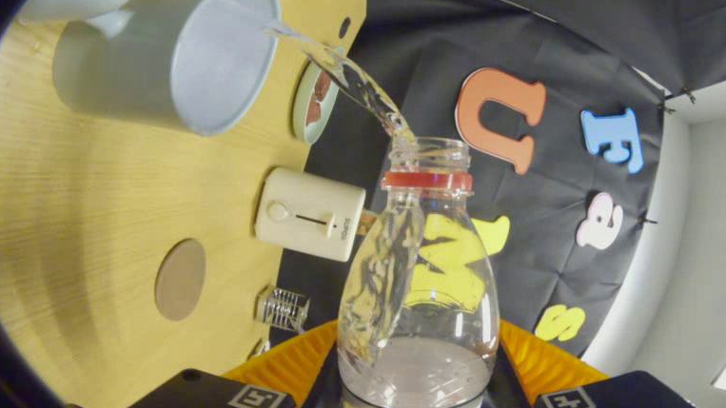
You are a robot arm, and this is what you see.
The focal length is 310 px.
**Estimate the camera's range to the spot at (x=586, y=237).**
About 37.0 inches.

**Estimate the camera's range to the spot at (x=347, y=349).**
About 4.0 inches.

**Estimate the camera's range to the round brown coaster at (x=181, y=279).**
About 10.6 inches.

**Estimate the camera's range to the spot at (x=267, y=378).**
About 3.4 inches.

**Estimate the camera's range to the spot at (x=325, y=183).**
About 18.4 inches.

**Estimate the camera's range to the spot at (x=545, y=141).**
About 34.2 inches.

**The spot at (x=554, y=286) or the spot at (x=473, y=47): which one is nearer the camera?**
The spot at (x=473, y=47).

